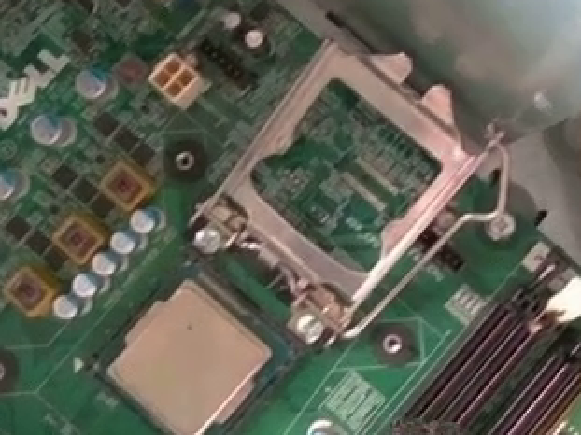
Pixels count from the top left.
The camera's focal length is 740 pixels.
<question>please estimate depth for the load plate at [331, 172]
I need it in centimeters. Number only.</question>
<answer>20.6</answer>
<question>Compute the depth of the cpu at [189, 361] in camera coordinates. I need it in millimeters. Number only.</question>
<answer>193</answer>
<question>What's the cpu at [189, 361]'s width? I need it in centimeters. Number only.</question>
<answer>3.5</answer>
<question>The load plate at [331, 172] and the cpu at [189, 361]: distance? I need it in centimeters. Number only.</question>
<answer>6.2</answer>
